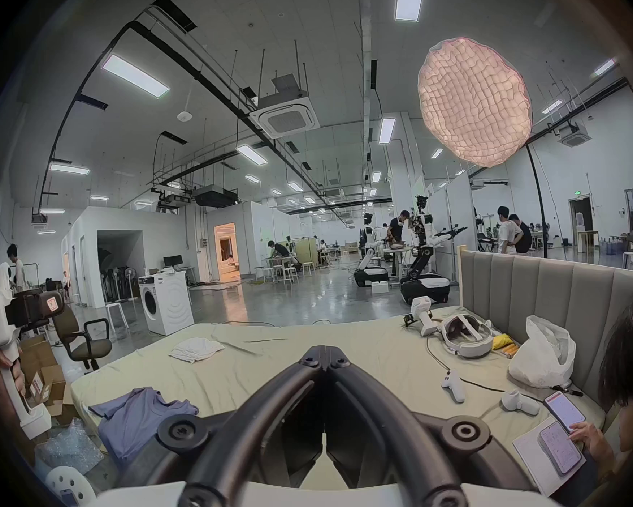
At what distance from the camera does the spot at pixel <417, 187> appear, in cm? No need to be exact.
About 384 cm from the camera.
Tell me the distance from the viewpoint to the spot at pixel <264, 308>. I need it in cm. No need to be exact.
I'd estimate 354 cm.
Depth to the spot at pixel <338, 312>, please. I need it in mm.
Around 2884 mm.
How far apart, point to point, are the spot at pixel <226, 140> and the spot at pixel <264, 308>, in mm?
They're about 5760 mm apart.
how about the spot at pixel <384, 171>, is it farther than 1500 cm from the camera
No
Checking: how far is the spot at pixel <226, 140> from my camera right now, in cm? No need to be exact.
590 cm or so.
